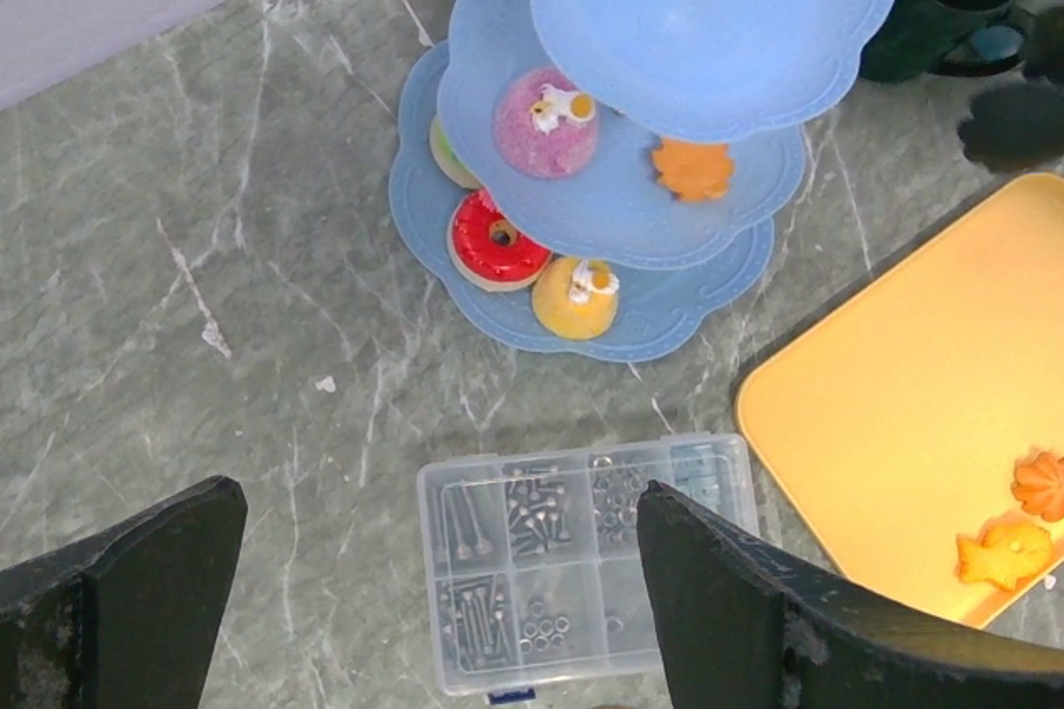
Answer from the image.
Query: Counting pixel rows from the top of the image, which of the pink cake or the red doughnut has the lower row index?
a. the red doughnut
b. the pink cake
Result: b
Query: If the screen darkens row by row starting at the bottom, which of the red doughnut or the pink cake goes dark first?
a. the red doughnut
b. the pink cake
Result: a
